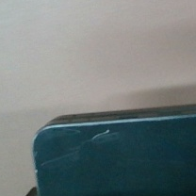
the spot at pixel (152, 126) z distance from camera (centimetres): 13
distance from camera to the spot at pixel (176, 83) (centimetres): 22
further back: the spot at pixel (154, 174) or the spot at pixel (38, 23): spot at pixel (38, 23)
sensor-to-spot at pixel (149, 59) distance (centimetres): 22
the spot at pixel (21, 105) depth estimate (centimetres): 24
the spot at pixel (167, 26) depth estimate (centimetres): 22
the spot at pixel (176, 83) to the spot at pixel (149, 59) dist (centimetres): 2
